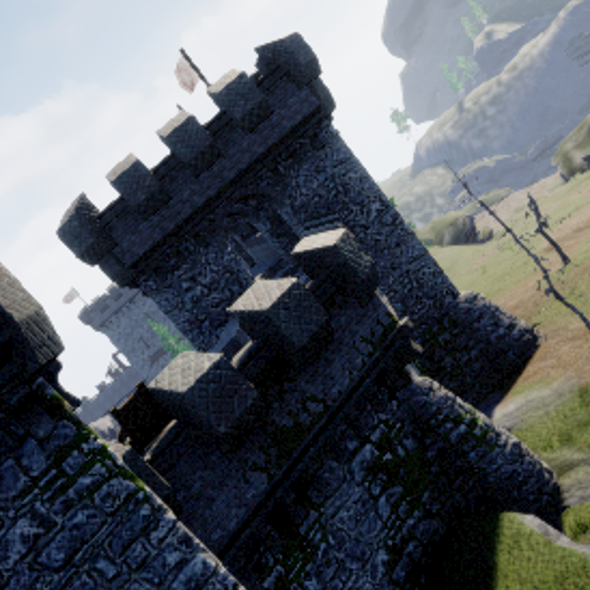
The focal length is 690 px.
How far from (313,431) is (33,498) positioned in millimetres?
9021

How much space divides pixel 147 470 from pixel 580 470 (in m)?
12.8

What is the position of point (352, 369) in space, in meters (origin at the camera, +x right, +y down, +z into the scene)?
(1.51, 2.06, 18.12)

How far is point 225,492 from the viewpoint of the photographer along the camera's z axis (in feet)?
49.6

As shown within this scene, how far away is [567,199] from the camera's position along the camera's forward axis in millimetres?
65071

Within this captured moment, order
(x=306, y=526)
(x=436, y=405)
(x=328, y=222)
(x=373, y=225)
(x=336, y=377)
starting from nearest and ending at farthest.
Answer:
(x=306, y=526)
(x=336, y=377)
(x=436, y=405)
(x=328, y=222)
(x=373, y=225)

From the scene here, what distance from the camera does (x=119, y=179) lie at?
25650 mm

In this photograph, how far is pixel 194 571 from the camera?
9488 millimetres

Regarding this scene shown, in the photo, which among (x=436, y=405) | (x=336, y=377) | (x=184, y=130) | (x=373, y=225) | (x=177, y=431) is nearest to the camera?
(x=177, y=431)

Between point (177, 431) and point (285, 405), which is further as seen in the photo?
point (285, 405)

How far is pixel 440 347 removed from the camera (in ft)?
93.3

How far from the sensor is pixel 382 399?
19.0m

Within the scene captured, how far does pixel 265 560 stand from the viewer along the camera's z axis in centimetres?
1564

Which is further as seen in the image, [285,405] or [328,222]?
[328,222]

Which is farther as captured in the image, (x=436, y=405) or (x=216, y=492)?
(x=436, y=405)

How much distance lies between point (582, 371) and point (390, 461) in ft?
30.0

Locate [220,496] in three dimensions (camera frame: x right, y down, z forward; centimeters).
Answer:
(-167, 458, 1504)

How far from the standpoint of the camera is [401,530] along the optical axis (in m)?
18.0

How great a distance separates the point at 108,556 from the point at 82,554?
1.15 feet

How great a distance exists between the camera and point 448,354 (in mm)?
28389

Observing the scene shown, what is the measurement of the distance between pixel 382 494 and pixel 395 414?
7.51 ft

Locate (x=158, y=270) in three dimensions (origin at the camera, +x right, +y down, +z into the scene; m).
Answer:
(-5.28, -0.80, 26.80)

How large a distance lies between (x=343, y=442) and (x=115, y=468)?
9.42 metres
